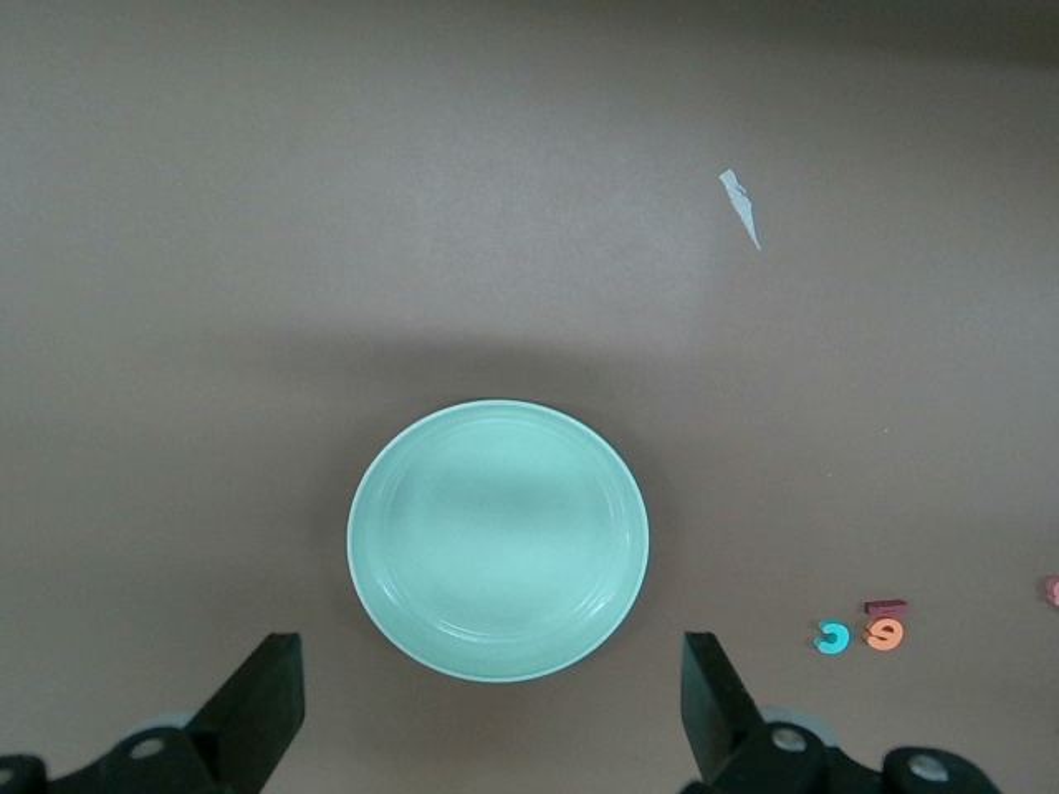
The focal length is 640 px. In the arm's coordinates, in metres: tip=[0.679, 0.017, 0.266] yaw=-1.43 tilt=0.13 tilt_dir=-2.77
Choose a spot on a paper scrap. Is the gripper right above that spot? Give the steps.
Paper scrap: at (737, 194)
Spot straight below the gripper: (506, 416)
Offset right in the picture ≈ 0.153 m
Offset up in the picture ≈ 0.138 m
Picture right, in the arm's axes = (cos(yaw), sin(yaw)) = (cos(-1.43), sin(-1.43)) = (0.140, -0.990)
Picture up, in the arm's axes = (-sin(yaw), cos(yaw)) = (0.990, 0.140)
Move = offset right × picture right + offset up × picture up = 0.153 × (0.140, -0.990) + 0.138 × (0.990, 0.140) = (0.158, -0.132) m
Goal = tip + move = (0.679, 0.017) + (0.158, -0.132) = (0.837, -0.115) m
Distance to move = √(0.158² + (-0.132)²) = 0.206 m
Lined up (within 0.02 m)? 0.206 ≥ 0.02, so no
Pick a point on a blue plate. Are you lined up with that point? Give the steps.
Blue plate: at (498, 516)
Spot straight below the gripper: (506, 416)
Offset right in the picture ≈ -0.007 m
Offset up in the picture ≈ -0.073 m
Picture right, in the arm's axes = (cos(yaw), sin(yaw)) = (cos(-1.43), sin(-1.43)) = (0.140, -0.990)
Picture up, in the arm's axes = (-sin(yaw), cos(yaw)) = (0.990, 0.140)
Move = offset right × picture right + offset up × picture up = -0.007 × (0.140, -0.990) + (-0.073) × (0.990, 0.140) = (-0.073, -0.003) m
Goal = tip + move = (0.679, 0.017) + (-0.073, -0.003) = (0.606, 0.014) m
Distance to move = √((-0.073)² + (-0.003)²) = 0.073 m
Lined up (within 0.02 m)? 0.073 ≥ 0.02, so no
